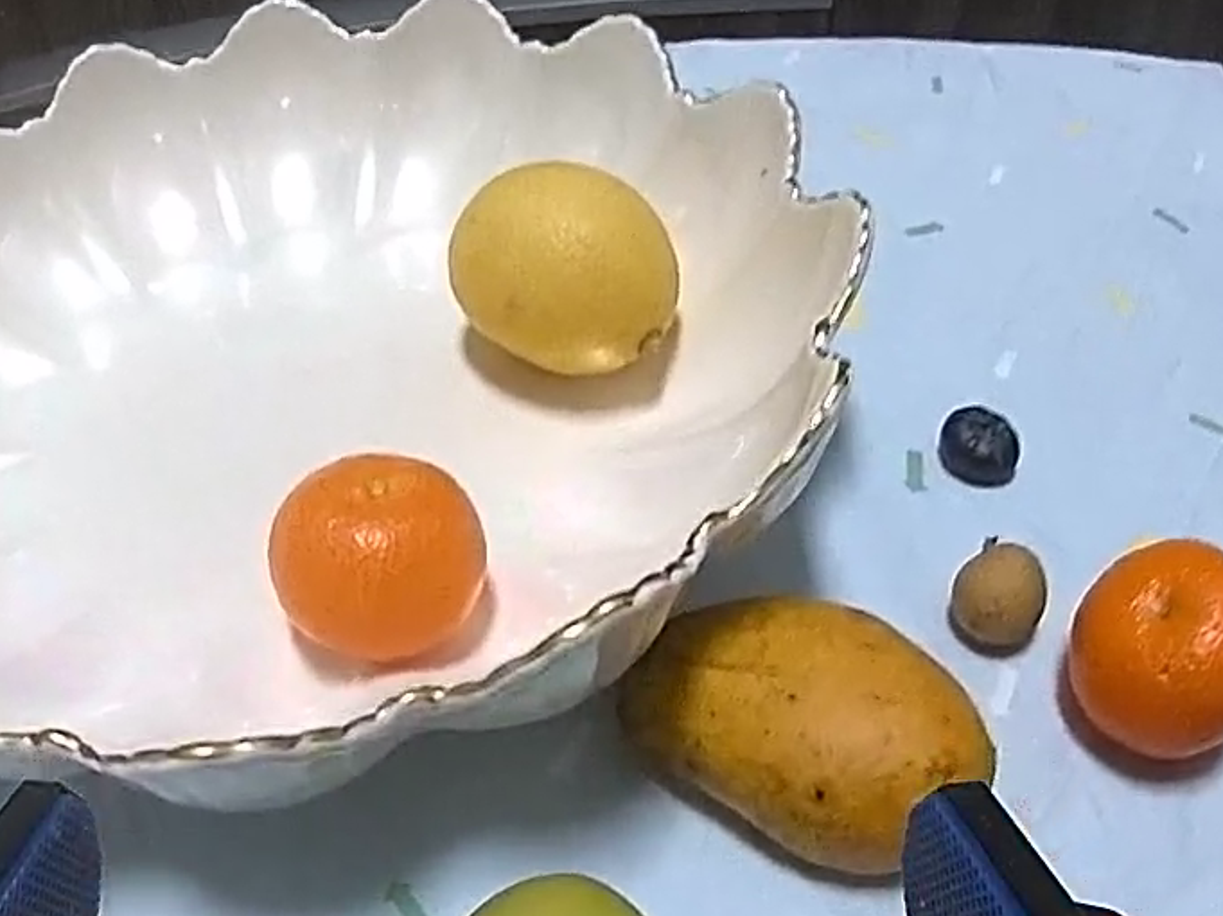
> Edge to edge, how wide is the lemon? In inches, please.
2 inches.
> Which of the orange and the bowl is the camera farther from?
The bowl.
